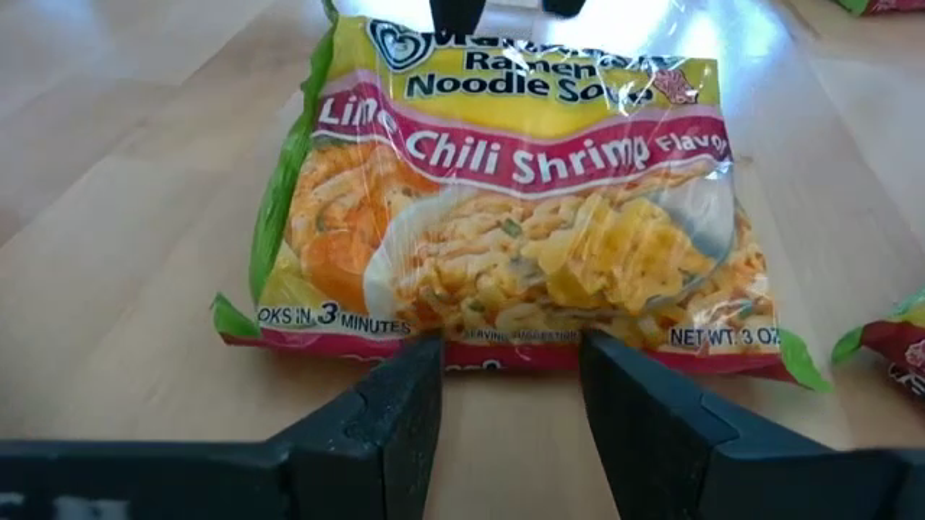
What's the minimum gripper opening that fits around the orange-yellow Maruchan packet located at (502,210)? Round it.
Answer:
around 5 inches
